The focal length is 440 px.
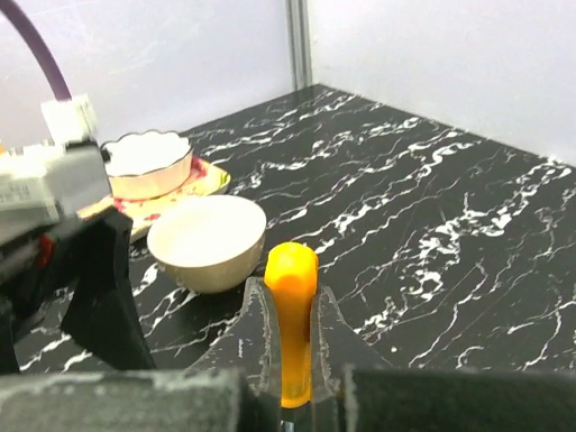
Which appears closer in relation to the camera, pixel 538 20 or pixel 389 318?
pixel 389 318

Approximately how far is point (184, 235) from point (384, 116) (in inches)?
18.05

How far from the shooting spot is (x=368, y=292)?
16.77 inches

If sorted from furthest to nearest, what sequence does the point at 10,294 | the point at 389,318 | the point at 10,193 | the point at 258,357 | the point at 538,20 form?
1. the point at 538,20
2. the point at 389,318
3. the point at 10,294
4. the point at 10,193
5. the point at 258,357

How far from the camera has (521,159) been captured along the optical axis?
61.0 centimetres

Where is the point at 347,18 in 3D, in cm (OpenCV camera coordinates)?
(10.7, -35.3, 80.0)

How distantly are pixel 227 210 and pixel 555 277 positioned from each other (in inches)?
13.37

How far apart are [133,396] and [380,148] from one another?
0.67m

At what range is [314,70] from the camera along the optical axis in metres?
0.94

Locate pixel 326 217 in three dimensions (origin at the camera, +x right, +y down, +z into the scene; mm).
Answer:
(47, 2, 537)

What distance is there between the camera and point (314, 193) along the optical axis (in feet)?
1.92

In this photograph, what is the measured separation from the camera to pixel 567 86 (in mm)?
554

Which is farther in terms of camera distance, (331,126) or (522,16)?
(331,126)

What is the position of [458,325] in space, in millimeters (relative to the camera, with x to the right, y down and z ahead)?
(153, 98, 381)

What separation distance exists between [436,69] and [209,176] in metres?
0.40

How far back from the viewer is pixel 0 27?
61.6 centimetres

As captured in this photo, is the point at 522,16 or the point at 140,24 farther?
the point at 140,24

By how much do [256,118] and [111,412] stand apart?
0.80 metres

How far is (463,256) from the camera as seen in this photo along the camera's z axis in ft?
1.50

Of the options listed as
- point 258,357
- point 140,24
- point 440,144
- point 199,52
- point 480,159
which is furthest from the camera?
point 199,52

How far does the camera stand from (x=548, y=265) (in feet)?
1.42

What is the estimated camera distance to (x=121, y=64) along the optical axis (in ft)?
2.38

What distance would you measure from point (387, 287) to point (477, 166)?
0.28 meters
